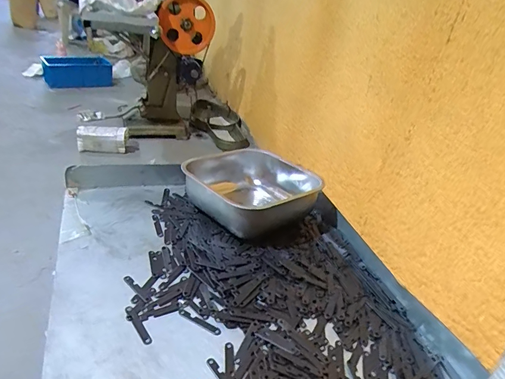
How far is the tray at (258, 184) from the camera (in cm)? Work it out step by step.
Opposite edges: (192, 203), (320, 178)
Actual size ~ 20.6 cm
Size in the image = sqrt((320 - 192)**2 + (203 - 178)**2) = 130 px
Focal length ~ 380 px
Depth = focal length * actual size / size in the image = 380 * 20.6 / 130 = 60.2 cm
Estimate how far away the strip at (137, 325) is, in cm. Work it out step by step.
Opposite edges: (126, 307), (150, 343)
Actual size ~ 4.5 cm
Size in the image = sqrt((150 - 126)**2 + (343 - 307)**2) = 43 px
Depth = focal length * actual size / size in the image = 380 * 4.5 / 43 = 39.8 cm
